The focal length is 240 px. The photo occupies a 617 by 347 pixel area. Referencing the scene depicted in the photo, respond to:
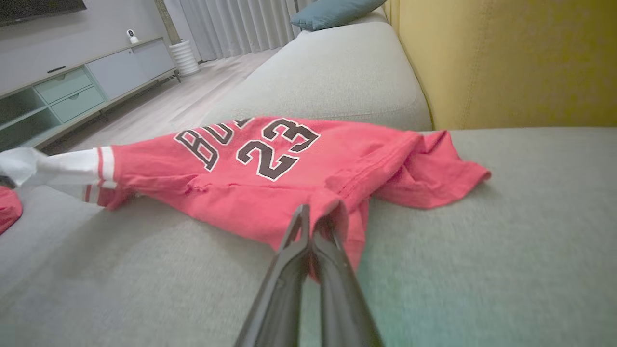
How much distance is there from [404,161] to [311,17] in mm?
1510

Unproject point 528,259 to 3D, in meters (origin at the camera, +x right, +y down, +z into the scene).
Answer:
(0.143, 0.043, 0.149)

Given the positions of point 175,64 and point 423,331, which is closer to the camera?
point 423,331

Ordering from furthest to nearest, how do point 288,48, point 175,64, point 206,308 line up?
point 175,64
point 288,48
point 206,308

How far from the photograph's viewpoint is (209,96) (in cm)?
206.4

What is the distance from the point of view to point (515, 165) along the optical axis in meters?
0.222

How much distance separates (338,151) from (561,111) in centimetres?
36.0

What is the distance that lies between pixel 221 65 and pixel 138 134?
195.7 cm

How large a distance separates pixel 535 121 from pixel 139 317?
1.786ft

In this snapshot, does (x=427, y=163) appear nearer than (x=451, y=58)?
Yes

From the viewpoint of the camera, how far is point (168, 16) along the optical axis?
8.993 feet

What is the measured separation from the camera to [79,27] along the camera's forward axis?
2.064 metres

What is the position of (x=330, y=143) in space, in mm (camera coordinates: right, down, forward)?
(24, -53, 259)

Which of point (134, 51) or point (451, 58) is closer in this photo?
point (451, 58)

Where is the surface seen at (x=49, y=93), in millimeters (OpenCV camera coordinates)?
(-1887, -726, 1620)

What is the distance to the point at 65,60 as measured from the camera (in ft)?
6.493

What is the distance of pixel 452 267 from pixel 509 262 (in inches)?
1.43

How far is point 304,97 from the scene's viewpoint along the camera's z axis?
0.533m

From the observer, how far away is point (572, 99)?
0.317 metres

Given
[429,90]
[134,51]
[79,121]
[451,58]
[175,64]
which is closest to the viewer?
[451,58]

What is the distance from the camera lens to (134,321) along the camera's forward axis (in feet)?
0.551

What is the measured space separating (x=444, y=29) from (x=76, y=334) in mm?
622

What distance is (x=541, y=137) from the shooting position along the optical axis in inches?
10.16
